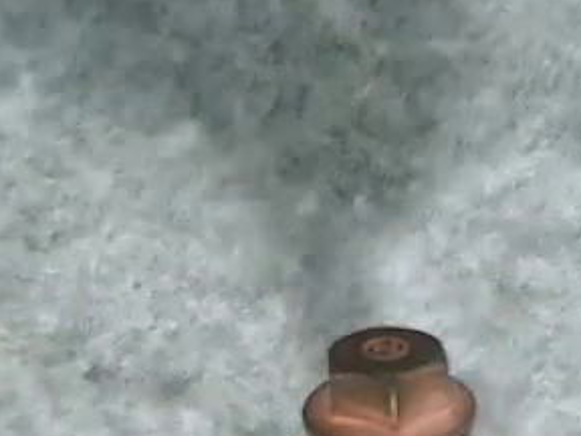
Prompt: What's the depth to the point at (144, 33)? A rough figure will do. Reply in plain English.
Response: I'd say 15 centimetres.

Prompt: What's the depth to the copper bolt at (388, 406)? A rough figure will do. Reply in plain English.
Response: I'd say 11 centimetres.

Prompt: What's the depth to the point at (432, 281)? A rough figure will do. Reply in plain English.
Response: I'd say 15 centimetres.

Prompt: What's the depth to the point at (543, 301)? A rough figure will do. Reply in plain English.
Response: I'd say 15 centimetres.

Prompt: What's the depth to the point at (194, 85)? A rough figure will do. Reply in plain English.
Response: I'd say 15 centimetres.

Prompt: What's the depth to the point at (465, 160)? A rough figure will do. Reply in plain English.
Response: I'd say 15 centimetres.

